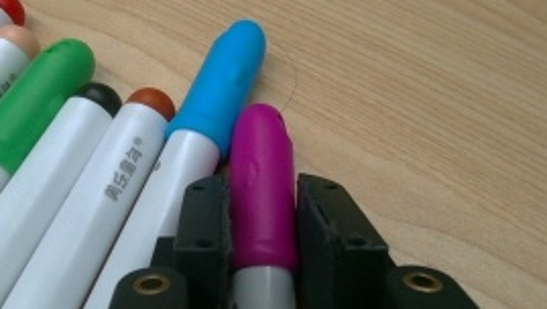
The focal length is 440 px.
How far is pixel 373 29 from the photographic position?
165 mm

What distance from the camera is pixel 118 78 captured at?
0.469 feet

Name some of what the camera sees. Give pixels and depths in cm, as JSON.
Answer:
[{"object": "magenta marker", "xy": [261, 181], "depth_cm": 9.0}]

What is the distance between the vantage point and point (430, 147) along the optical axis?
137 millimetres

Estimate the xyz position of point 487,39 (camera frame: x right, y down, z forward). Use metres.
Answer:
(0.074, -0.040, 0.166)

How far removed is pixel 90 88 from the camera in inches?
4.76

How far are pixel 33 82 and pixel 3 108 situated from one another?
0.01 m

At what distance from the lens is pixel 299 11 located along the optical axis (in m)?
0.17

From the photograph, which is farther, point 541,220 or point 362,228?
point 541,220

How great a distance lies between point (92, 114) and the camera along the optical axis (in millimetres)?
116

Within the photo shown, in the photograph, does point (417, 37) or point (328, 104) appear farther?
point (417, 37)

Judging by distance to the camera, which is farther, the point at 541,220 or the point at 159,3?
the point at 159,3

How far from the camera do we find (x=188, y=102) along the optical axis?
0.11 m

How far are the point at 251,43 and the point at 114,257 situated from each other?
66 mm

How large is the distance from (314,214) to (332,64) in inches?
3.40

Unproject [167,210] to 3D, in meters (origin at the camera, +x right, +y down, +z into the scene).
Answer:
(-0.024, 0.013, 0.100)

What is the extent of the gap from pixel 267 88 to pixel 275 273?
0.256 ft

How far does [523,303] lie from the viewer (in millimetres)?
112
